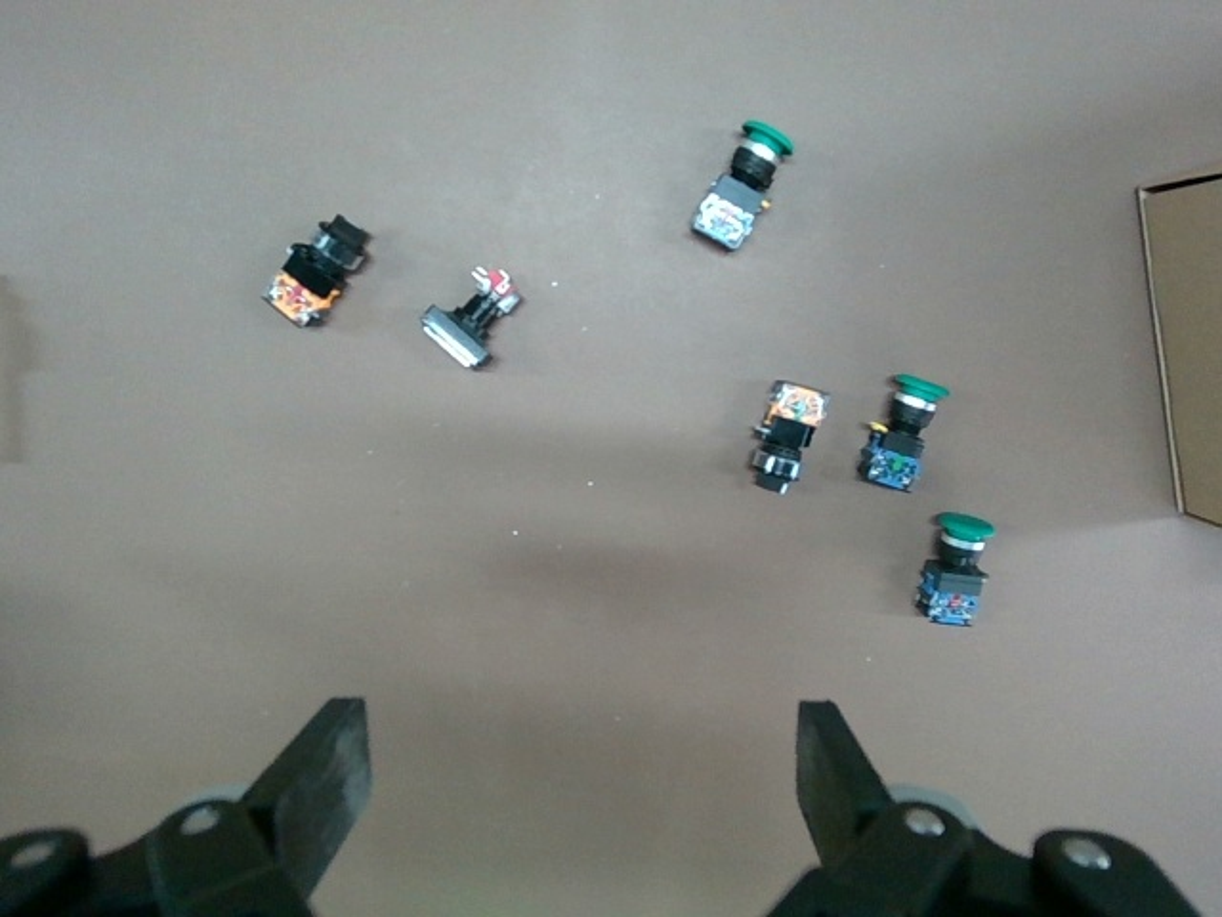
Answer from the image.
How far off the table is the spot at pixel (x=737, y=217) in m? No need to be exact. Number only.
0.02
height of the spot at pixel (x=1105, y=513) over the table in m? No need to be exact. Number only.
0.00
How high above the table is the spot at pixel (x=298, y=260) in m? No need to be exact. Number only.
0.03
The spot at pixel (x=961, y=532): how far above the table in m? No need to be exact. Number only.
0.02
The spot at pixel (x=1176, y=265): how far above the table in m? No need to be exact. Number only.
0.03
